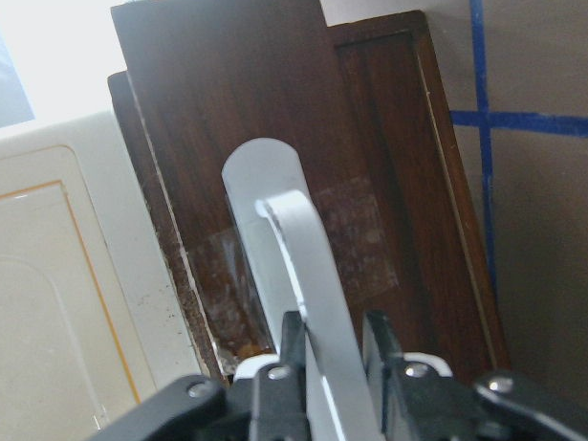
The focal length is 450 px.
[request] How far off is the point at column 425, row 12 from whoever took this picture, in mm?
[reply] 289 millimetres.
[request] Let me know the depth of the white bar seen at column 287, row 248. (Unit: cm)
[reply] 13.7 centimetres.
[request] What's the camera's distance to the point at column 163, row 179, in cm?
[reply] 16.1 centimetres.
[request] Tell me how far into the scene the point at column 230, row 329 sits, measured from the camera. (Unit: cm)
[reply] 16.7 centimetres.
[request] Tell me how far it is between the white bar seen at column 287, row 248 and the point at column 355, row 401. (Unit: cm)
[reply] 5.3 centimetres.
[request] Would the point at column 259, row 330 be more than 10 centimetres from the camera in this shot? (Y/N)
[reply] Y.
